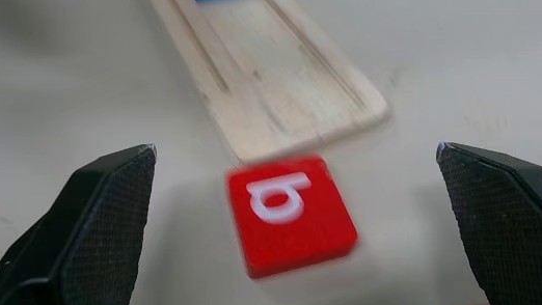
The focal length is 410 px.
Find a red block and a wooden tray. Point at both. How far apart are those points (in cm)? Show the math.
Red block: pixel (294, 223), depth ≈ 10.8 cm
Wooden tray: pixel (281, 93), depth ≈ 15.0 cm
Difference in the image plane ≈ 3.6 cm
Depth difference = 15.0 − 10.8 = 4.2 cm
Distance = √(difference in the image plane² + depth difference²) = √(3.6² + 4.2²) = 5.5 cm
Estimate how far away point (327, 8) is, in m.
0.188
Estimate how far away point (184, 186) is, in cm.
12.1
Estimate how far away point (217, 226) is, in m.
0.113
